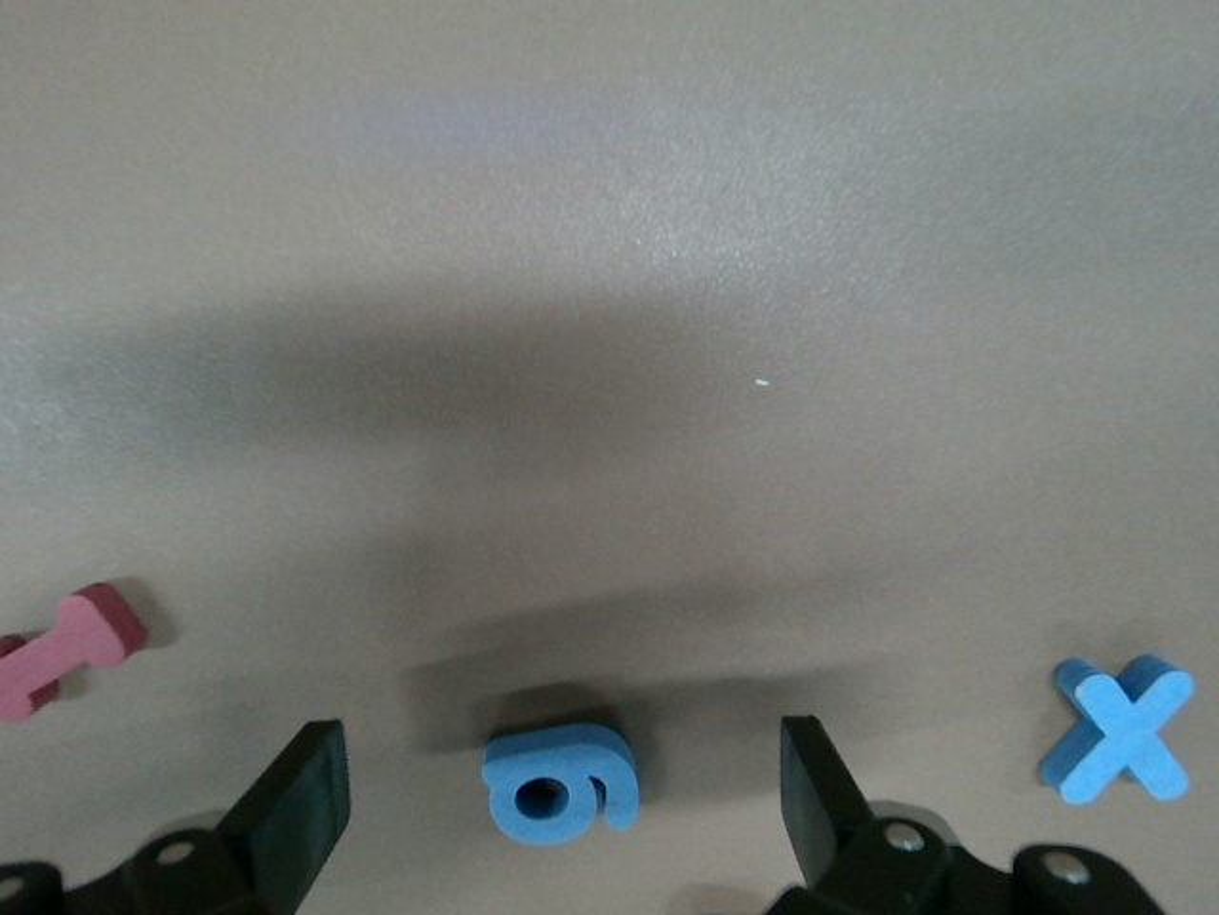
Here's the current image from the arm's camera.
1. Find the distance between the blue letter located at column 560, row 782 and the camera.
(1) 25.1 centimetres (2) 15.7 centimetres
(2) 15.7 centimetres
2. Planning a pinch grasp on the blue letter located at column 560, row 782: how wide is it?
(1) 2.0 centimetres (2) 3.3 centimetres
(2) 3.3 centimetres
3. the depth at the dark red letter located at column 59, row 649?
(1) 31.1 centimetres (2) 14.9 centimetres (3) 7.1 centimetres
(2) 14.9 centimetres
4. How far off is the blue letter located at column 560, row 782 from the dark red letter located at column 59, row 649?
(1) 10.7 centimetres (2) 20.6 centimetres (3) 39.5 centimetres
(1) 10.7 centimetres
